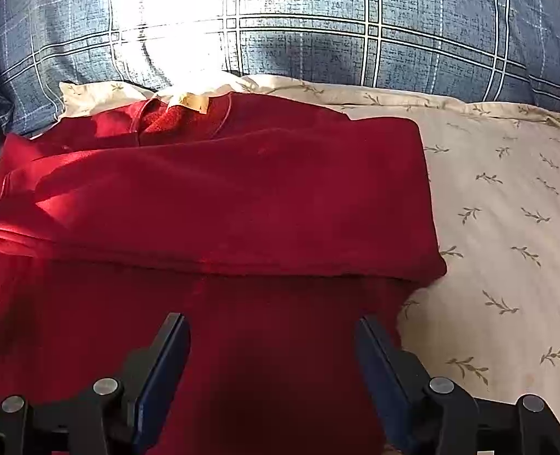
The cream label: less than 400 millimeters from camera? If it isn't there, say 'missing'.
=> yes
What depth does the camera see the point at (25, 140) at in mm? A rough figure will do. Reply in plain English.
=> The camera is separated from the point at (25, 140) by 268 millimeters.
